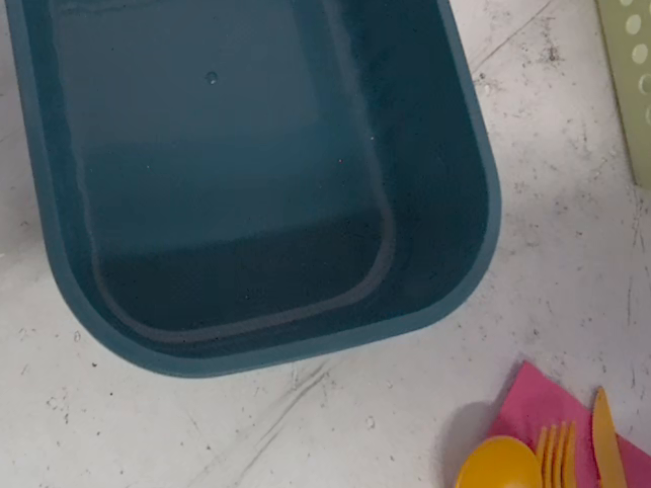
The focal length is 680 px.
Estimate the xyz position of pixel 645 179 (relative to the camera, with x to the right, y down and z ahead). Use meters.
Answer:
(0.151, -0.031, 0.363)

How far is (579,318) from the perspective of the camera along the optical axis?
0.344 metres

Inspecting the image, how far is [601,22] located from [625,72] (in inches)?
1.27

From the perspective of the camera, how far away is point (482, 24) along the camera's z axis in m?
0.362

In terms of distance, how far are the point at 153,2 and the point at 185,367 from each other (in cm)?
16.7

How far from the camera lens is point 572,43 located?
0.378 metres

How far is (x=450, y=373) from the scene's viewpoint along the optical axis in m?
0.316

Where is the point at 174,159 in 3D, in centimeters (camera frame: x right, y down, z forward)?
(-6.7, -3.5, 28.6)

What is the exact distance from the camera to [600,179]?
365mm

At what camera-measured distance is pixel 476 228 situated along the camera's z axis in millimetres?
263

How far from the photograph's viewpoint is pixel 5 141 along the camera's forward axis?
0.873ft

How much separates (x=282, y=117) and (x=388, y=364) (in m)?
0.112

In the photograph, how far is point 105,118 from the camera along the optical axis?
0.279 m

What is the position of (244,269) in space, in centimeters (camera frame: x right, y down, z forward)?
(-3.7, 1.0, 28.8)

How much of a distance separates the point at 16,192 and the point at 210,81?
0.314 feet

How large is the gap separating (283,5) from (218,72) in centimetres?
4.7

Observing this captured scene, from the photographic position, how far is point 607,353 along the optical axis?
1.133ft
